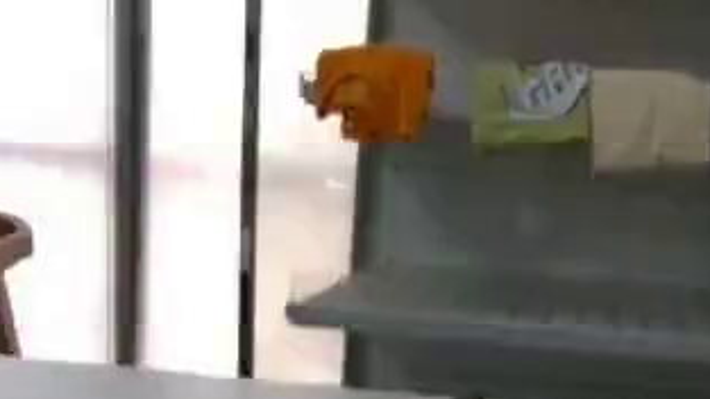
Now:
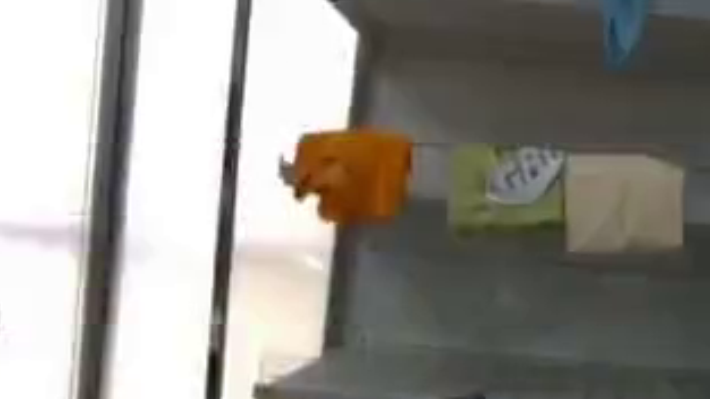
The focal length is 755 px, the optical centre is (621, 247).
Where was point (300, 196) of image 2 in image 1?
[322, 114]
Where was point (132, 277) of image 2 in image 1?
[160, 198]
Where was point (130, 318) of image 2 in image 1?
[161, 239]
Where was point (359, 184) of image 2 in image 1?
[381, 103]
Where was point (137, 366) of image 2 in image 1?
[170, 285]
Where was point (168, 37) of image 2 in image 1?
out of view
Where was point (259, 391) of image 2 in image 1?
[291, 310]
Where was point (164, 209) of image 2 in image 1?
[187, 130]
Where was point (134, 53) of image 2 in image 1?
out of view
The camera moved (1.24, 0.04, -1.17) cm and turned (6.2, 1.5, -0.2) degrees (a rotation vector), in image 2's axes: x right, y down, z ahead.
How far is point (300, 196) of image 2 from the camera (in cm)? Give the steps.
Match in image 1: (322, 114)
Lens distortion: small
Without the rotation = (322, 114) rotated by (-6.2, -1.5, 0.2) degrees = (303, 195)
Disparity in x = 303 − 300 = 3 px, too small to triangulate
Estimated depth ≈ 121.8 cm
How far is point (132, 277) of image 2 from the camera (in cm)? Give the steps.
Match in image 1: (160, 198)
Lens distortion: small
Without the rotation = (160, 198) rotated by (-6.2, -1.5, 0.2) degrees = (133, 278)
Disparity in x = 133 − 132 = 1 px, too small to triangulate
Estimated depth ≈ 183.7 cm
